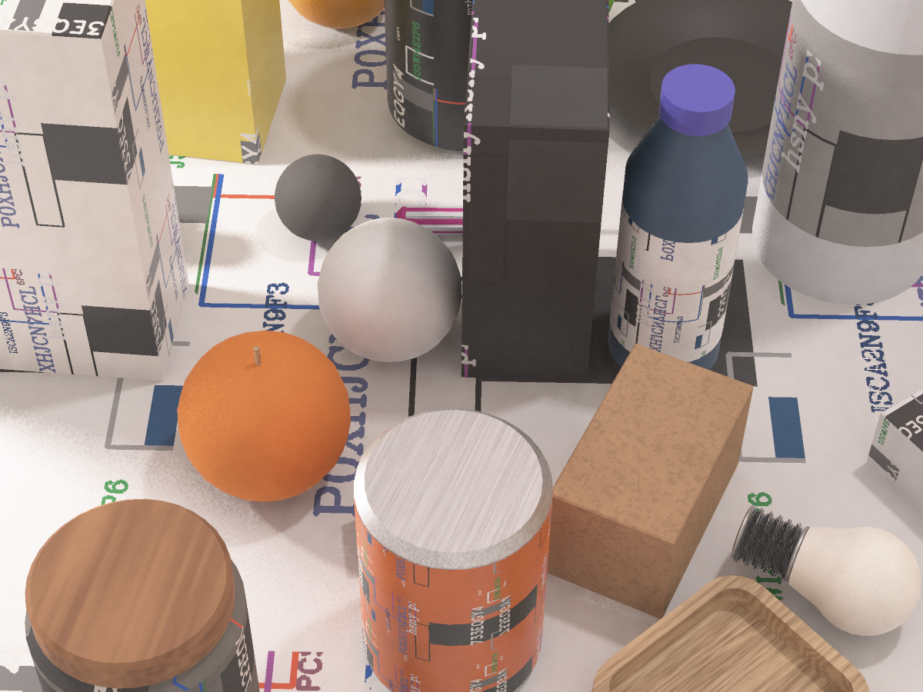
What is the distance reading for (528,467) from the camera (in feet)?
2.211

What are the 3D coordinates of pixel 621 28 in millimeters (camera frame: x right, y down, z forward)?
(88, -174, 995)

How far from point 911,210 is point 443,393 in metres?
0.232

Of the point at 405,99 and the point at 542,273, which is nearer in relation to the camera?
the point at 542,273

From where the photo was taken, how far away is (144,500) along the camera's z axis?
0.652 m

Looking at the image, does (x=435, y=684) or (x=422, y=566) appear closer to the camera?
(x=422, y=566)

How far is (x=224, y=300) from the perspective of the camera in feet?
2.882

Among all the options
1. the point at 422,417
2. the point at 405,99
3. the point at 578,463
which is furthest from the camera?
the point at 405,99

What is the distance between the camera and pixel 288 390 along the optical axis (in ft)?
2.479

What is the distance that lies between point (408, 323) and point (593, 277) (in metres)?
0.086

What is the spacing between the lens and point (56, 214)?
766mm

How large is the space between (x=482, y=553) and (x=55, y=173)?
24.8cm

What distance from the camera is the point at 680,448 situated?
2.457 ft

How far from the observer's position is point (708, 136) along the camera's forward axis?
74.7cm

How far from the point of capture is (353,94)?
0.979 metres

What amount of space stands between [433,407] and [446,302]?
0.051 m

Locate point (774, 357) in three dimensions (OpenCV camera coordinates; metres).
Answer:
(0.148, 0.005, 0.857)
